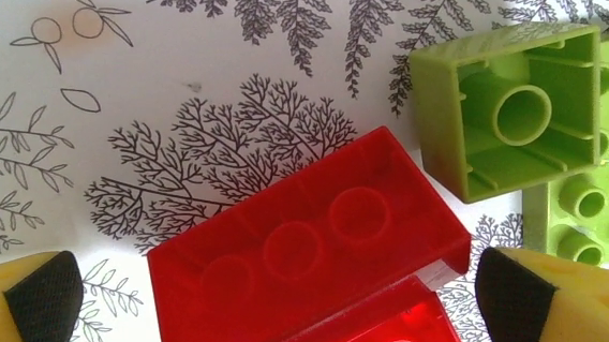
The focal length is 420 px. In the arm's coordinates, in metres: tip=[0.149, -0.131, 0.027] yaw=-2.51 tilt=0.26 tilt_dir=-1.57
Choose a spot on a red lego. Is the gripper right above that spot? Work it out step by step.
Red lego: at (264, 287)
Going straight down, the gripper lands at: (277, 269)
Error right in the picture ≈ -0.004 m
Error up in the picture ≈ 0.003 m
Picture right, in the arm's axes = (cos(yaw), sin(yaw)) = (cos(-2.51), sin(-2.51)) = (-0.807, -0.590)
Picture up, in the arm's axes = (-sin(yaw), cos(yaw)) = (0.590, -0.807)
Move = error right × picture right + error up × picture up = -0.004 × (-0.807, -0.590) + 0.003 × (0.590, -0.807) = (0.005, 0.000) m
Goal = tip + move = (0.149, -0.131) + (0.005, 0.000) = (0.154, -0.131) m
Distance to move = √(0.005² + 0.000²) = 0.005 m
Lined up (within 0.02 m)? 0.005 < 0.02, so yes
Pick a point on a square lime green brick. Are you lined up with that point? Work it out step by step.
Square lime green brick: at (507, 97)
Going straight down, the gripper lands at: (277, 269)
Error right in the picture ≈ 0.048 m
Error up in the picture ≈ 0.038 m
Picture right, in the arm's axes = (cos(yaw), sin(yaw)) = (cos(-2.51), sin(-2.51)) = (-0.807, -0.590)
Picture up, in the arm's axes = (-sin(yaw), cos(yaw)) = (0.590, -0.807)
Move = error right × picture right + error up × picture up = 0.048 × (-0.807, -0.590) + 0.038 × (0.590, -0.807) = (-0.016, -0.059) m
Goal = tip + move = (0.149, -0.131) + (-0.016, -0.059) = (0.133, -0.190) m
Distance to move = √((-0.016)² + (-0.059)²) = 0.061 m
Lined up (within 0.02 m)? 0.061 ≥ 0.02, so no
